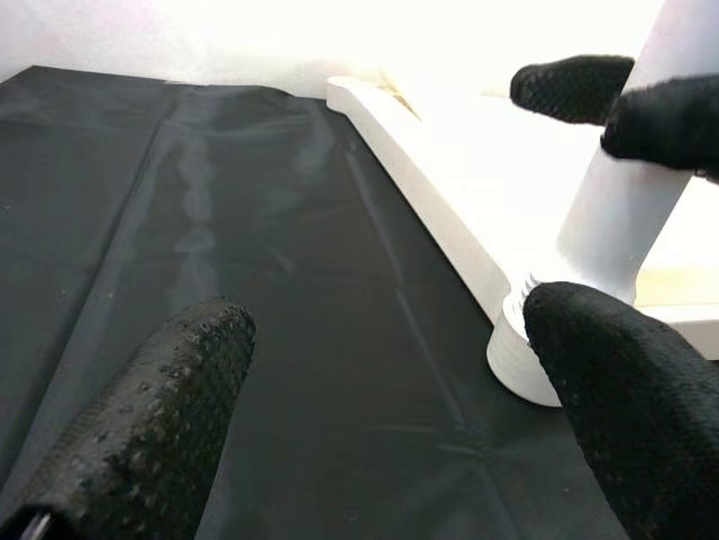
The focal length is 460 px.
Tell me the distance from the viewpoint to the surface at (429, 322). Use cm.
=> 30 centimetres
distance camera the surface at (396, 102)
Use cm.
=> 57 centimetres
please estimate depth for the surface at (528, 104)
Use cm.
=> 22 centimetres
